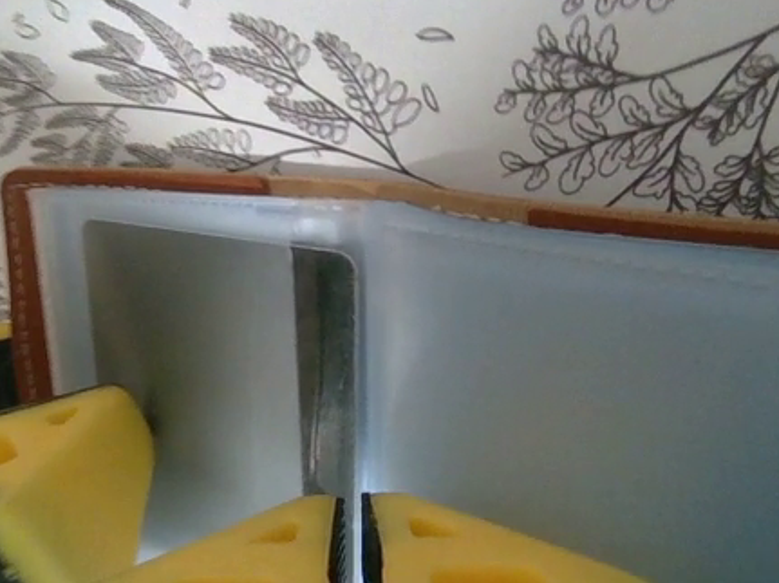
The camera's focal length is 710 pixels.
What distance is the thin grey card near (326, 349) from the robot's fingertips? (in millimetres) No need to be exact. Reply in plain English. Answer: Distance is 24 millimetres.
